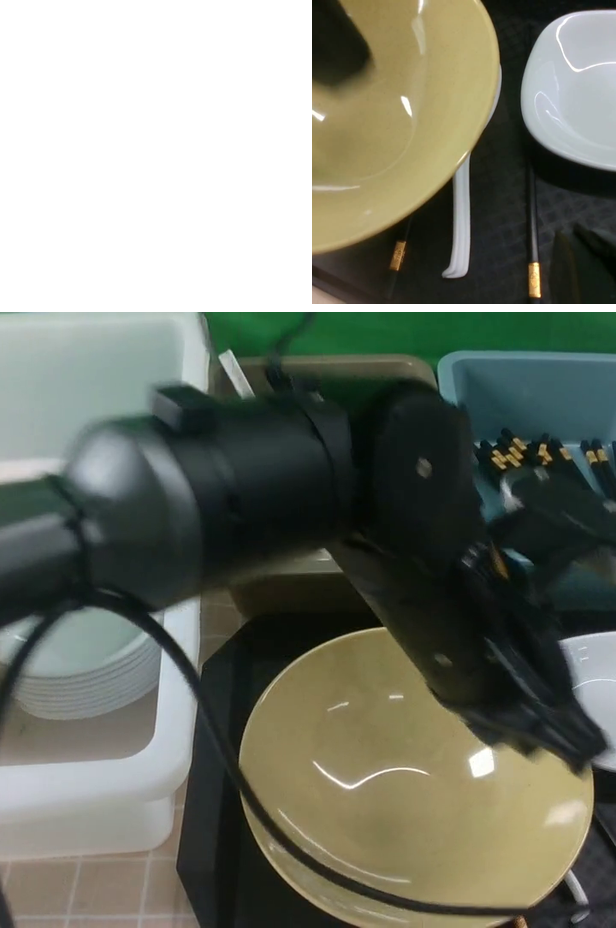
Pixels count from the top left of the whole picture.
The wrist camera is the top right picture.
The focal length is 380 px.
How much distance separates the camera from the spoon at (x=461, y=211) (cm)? 27.0 cm.
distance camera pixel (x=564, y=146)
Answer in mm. 252 mm.
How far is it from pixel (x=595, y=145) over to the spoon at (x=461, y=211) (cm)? 10.2 cm.
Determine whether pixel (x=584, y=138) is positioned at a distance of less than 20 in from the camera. Yes.
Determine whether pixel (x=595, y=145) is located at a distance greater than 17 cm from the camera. Yes.
